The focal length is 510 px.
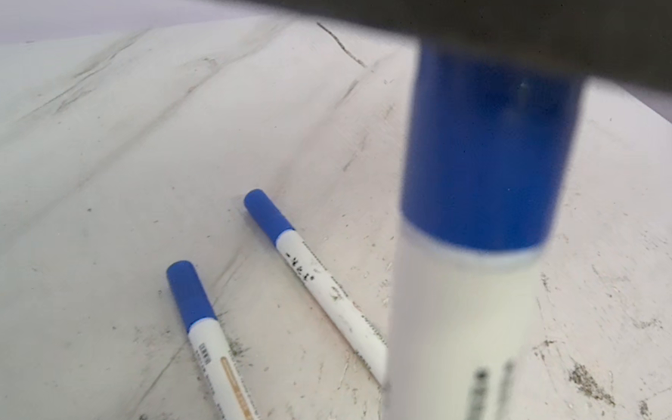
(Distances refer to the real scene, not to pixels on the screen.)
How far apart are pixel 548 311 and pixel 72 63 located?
340mm

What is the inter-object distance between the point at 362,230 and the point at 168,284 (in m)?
0.11

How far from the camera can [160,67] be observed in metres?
0.39

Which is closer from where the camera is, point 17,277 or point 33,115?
point 17,277

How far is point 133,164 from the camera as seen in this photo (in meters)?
0.32

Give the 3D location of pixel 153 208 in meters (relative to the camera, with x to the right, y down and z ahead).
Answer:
(-0.096, 0.000, 0.297)

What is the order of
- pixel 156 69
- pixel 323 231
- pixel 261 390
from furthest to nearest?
pixel 156 69 > pixel 323 231 > pixel 261 390

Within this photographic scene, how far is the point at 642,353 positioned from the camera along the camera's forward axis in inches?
10.94

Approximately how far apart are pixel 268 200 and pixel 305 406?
113 mm

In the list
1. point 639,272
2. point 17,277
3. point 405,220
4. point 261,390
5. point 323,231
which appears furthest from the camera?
point 639,272

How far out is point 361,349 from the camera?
243mm

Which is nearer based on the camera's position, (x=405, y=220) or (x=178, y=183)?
(x=405, y=220)

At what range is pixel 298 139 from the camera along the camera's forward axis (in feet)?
1.18

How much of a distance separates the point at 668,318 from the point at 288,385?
245 millimetres

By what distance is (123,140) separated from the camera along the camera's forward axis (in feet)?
1.08

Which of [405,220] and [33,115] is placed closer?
[405,220]

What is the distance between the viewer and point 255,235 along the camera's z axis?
0.29m

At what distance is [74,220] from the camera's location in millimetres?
284

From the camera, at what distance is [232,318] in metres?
0.26

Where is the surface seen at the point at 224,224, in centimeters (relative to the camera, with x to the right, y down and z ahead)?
(-5.9, 0.8, 29.8)

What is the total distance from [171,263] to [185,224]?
0.03 meters

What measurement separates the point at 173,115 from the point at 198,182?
0.06m

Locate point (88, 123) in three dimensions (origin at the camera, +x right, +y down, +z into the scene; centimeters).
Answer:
(-14.3, -4.7, 33.5)
